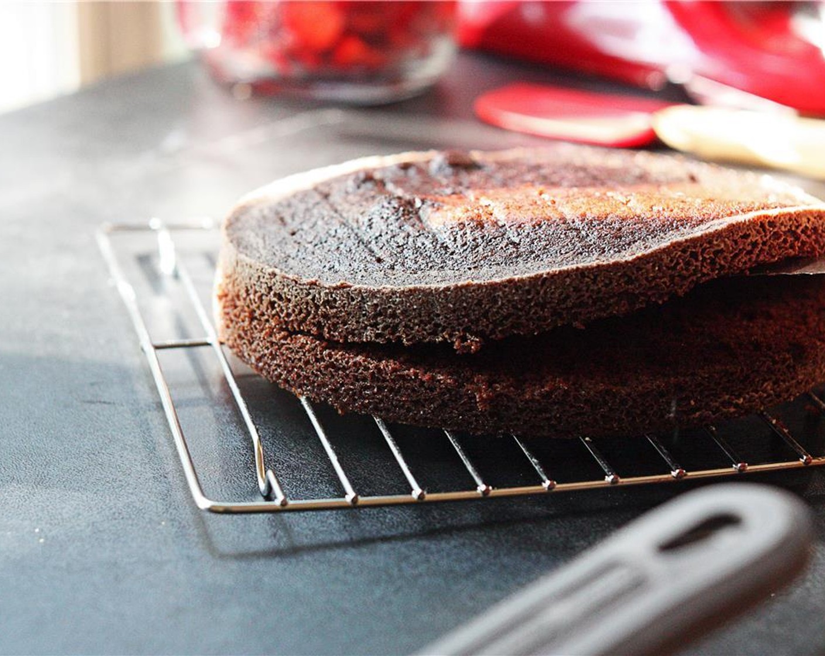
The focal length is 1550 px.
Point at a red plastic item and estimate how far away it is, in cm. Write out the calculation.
Position in the image: (570, 114)
Edge pixels: (474, 104), (649, 122)
Size in pixels = √((649 - 474)² + (122 - 104)²) = 176 px
Physical size ≈ 9.4 cm
Distance from the camera = focal length · physical size / size in pixels = 1550 · 9.4 / 176 = 82.8 cm
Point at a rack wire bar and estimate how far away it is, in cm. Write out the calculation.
Position in the image: (218, 349)
Edge pixels: (159, 223), (282, 505)
Size in pixels = √((282 - 159)² + (505 - 223)²) = 308 px
Physical size ≈ 10.3 cm
Distance from the camera = focal length · physical size / size in pixels = 1550 · 10.3 / 308 = 51.8 cm
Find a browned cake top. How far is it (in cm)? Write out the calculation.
Position in the image: (495, 214)
Edge pixels: (227, 235), (812, 198)
Size in pixels = √((812 - 227)² + (235 - 198)²) = 586 px
Physical size ≈ 19.9 cm
Distance from the camera = focal length · physical size / size in pixels = 1550 · 19.9 / 586 = 52.6 cm
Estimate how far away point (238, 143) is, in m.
0.79
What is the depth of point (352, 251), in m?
0.51
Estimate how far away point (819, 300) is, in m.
0.52
